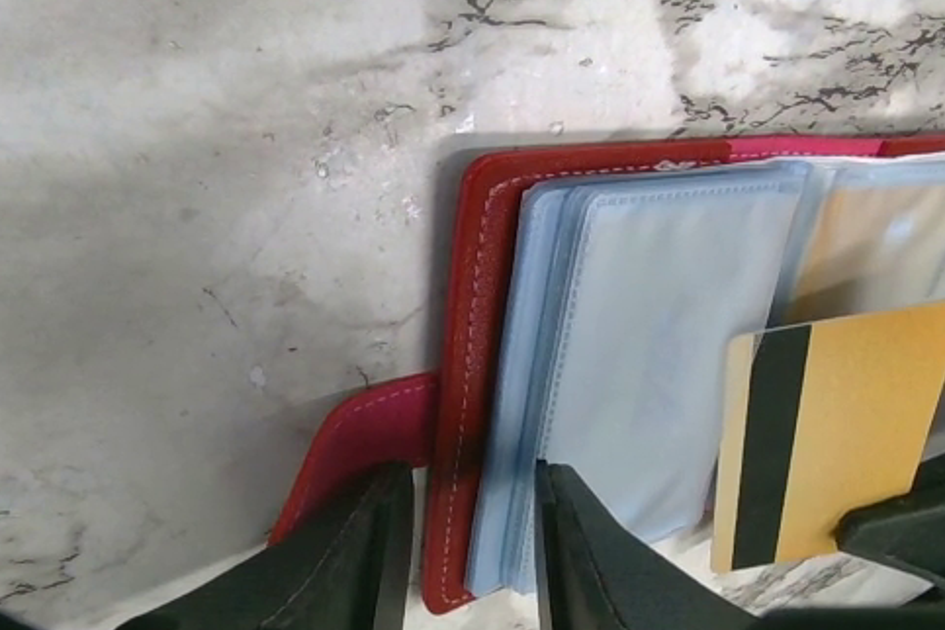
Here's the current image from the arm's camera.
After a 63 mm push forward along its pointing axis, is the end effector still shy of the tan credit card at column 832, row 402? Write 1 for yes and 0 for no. 0
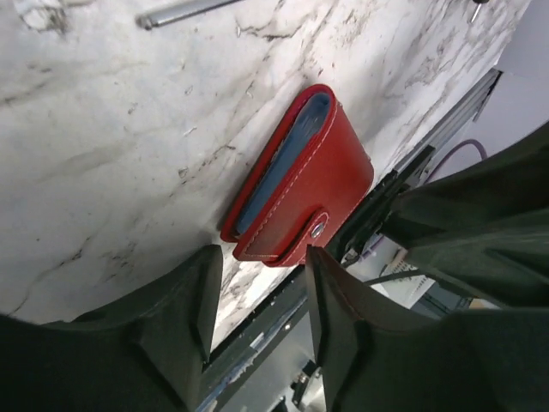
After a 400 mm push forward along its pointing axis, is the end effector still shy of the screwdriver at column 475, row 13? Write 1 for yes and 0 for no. 0
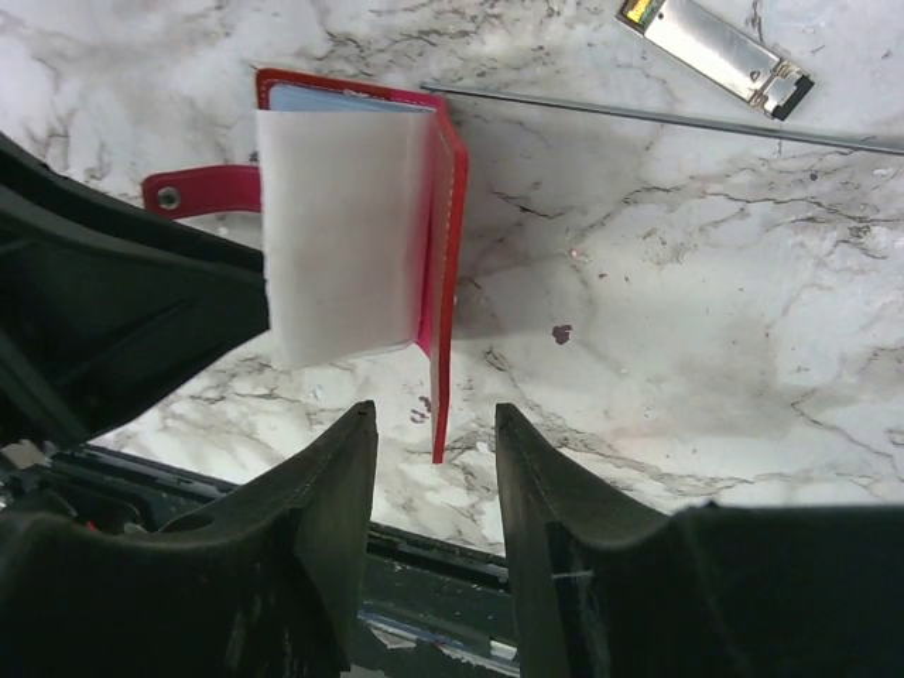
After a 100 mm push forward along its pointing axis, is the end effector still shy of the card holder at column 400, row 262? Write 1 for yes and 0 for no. 0
